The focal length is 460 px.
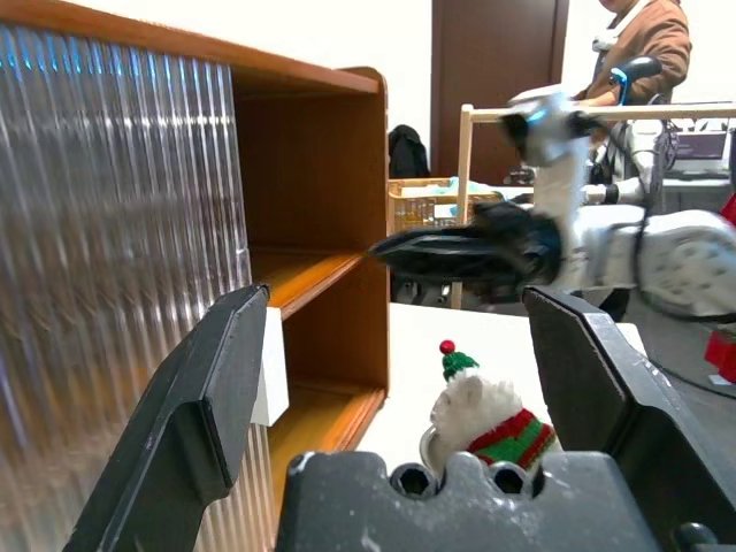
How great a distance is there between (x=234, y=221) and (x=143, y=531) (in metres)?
0.198

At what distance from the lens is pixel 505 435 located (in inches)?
12.44

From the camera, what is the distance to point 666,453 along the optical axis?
68 millimetres

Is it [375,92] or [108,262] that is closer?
[108,262]

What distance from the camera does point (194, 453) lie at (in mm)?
72

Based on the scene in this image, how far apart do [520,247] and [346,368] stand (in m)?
0.288

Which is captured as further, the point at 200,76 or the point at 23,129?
the point at 200,76

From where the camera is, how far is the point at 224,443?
7.6 centimetres

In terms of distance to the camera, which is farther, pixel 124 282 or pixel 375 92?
pixel 375 92

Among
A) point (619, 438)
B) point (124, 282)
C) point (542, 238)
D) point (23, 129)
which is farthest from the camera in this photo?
point (542, 238)

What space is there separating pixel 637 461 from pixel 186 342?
7.8 cm

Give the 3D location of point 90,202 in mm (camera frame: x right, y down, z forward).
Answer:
(-104, -29, 168)

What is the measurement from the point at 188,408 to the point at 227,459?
0.044 feet

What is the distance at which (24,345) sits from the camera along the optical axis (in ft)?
0.494

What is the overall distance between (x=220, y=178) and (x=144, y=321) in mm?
82

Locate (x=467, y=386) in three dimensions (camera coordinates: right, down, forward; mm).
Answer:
(72, 78, 329)

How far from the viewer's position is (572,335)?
89 millimetres

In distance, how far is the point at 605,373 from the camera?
0.077m

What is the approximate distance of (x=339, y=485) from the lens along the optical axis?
60mm

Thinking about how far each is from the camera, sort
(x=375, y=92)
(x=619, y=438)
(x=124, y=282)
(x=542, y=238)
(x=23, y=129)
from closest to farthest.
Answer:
(x=619, y=438) → (x=23, y=129) → (x=124, y=282) → (x=542, y=238) → (x=375, y=92)

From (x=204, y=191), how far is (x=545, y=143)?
0.685 feet

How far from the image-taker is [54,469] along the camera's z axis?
163 mm

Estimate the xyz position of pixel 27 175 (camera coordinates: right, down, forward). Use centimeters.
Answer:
(-11.2, -3.4, 14.7)
